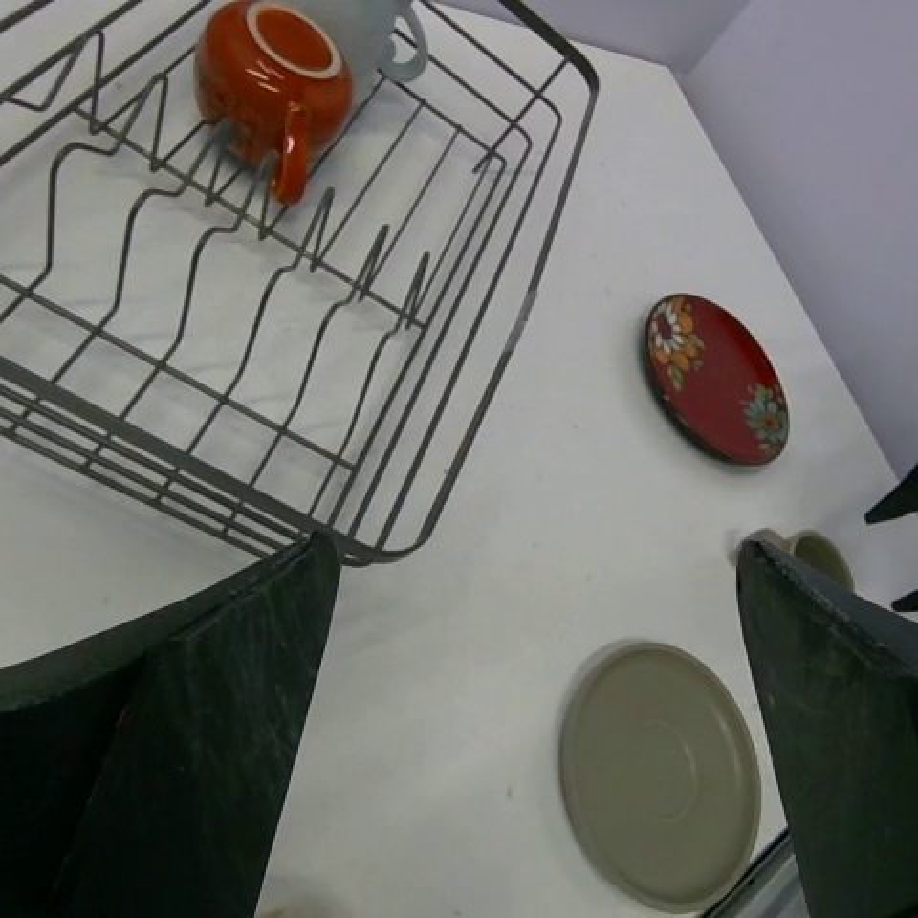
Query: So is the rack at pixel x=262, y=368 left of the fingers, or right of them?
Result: left
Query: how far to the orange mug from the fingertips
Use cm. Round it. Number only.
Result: 35
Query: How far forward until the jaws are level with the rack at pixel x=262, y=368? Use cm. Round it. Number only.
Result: 21
